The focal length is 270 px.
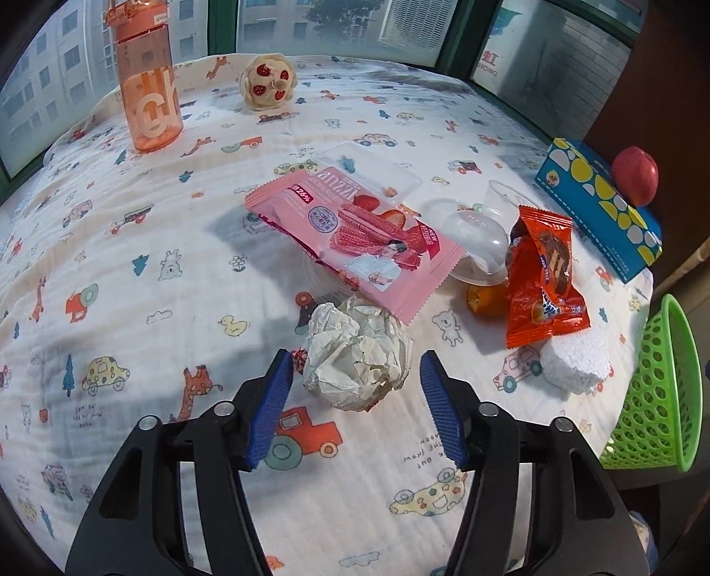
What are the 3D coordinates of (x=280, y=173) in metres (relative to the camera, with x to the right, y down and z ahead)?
(-0.072, -0.106, 0.236)

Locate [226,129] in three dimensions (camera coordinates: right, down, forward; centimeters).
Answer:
(-16.4, -19.6, 27.2)

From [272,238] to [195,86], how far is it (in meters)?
0.429

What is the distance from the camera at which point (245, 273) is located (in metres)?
0.177

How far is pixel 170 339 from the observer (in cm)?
14.3

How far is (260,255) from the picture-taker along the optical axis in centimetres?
18.7

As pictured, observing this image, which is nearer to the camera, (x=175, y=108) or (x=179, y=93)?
(x=175, y=108)

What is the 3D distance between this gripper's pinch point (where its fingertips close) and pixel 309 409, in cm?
4.3

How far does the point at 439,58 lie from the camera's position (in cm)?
55.7

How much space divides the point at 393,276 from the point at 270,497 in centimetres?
13.9

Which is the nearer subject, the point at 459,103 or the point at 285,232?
the point at 285,232

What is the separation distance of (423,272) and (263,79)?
1.051ft

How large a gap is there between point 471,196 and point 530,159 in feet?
0.818

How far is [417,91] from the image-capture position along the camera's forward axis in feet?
1.489

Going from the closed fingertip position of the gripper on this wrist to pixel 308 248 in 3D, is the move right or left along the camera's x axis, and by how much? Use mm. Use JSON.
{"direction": "left", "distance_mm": 28}

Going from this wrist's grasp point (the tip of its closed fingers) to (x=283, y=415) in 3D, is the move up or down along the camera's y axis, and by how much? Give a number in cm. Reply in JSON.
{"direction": "down", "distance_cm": 3.6}

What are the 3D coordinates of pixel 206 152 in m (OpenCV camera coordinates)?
(-0.168, -0.149, 0.243)

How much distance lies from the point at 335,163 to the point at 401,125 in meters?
0.153

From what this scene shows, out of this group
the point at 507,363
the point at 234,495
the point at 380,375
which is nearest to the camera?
the point at 234,495

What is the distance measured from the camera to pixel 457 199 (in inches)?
10.27

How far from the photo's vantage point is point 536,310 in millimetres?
151

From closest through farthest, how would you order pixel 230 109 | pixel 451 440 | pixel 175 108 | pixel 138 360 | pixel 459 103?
pixel 451 440, pixel 138 360, pixel 175 108, pixel 230 109, pixel 459 103

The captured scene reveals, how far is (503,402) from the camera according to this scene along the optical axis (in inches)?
6.13

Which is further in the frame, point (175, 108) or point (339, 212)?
point (175, 108)

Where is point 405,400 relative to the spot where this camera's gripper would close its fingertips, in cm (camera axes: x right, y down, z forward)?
(2.8, 3.3, 1.9)

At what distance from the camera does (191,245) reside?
180mm

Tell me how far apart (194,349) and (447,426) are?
14.5cm
